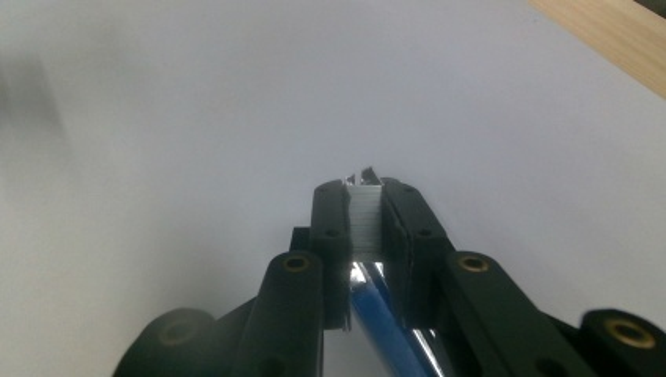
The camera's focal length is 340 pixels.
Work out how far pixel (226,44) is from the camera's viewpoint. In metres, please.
Close to 0.267 m.
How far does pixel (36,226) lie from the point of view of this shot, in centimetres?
About 20.4 cm from the camera.
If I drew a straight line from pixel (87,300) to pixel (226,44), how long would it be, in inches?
About 7.8 in.
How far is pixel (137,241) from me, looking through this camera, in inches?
Close to 7.7 in.
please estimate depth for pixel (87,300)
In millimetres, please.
It's roughly 181 mm from the lens.
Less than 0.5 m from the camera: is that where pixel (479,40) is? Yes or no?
Yes.
